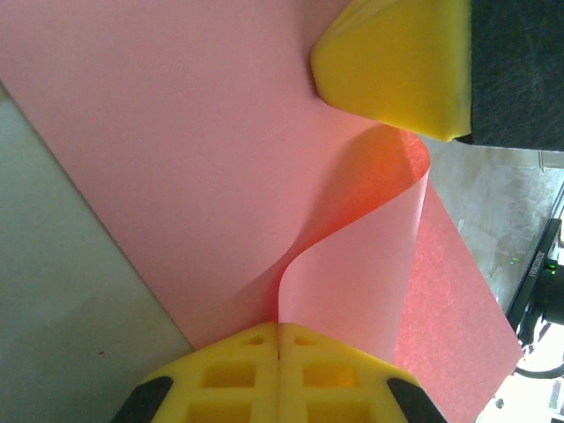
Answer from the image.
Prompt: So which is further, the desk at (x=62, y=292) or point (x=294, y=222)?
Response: It would be point (x=294, y=222).

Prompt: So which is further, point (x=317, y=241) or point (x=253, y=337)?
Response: It would be point (x=317, y=241).

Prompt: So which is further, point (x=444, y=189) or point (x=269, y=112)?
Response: It would be point (x=444, y=189).

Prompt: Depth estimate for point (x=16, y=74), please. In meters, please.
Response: Maybe 0.050 metres.

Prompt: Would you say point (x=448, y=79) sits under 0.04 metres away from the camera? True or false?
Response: false

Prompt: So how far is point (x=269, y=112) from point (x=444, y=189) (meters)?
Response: Just about 0.119 metres.

